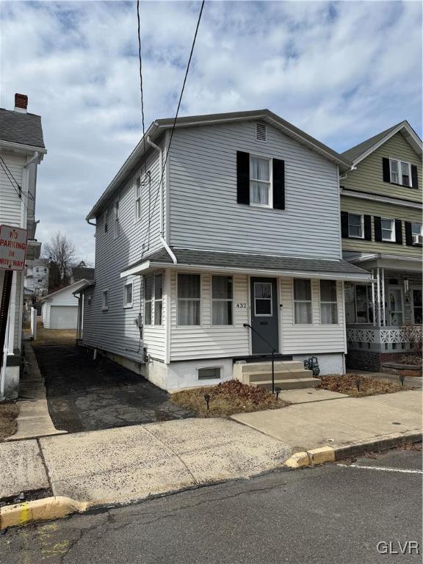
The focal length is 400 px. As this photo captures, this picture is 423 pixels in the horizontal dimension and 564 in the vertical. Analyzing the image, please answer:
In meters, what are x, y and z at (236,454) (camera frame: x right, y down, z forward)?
(0.35, 2.38, 5.51)

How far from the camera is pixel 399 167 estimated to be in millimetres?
16875

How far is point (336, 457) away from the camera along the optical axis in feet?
18.4

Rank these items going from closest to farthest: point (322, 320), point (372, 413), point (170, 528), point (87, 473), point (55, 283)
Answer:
point (170, 528), point (87, 473), point (372, 413), point (322, 320), point (55, 283)

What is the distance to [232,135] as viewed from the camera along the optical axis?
11414 millimetres

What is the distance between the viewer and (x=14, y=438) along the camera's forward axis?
5.87m

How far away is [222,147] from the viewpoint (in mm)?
11234

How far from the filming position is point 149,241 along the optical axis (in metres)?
11.3

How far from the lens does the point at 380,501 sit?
424cm

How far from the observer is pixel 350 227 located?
50.4 feet

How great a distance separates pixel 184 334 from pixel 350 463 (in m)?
5.11

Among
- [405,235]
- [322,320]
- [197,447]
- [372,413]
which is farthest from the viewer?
[405,235]

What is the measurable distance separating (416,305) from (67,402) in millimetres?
14777

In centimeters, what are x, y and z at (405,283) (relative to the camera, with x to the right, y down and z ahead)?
(794, 5, 1636)

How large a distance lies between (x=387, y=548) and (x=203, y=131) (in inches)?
396

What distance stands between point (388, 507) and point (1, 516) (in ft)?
12.5

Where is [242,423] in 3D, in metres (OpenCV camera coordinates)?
(0.55, 2.47, 6.99)

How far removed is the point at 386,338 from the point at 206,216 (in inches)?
294

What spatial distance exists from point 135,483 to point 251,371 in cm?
582

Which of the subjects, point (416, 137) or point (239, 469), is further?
point (416, 137)

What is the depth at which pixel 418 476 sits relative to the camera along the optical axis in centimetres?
498

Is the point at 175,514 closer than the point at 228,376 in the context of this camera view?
Yes

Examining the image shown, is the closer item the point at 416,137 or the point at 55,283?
the point at 416,137
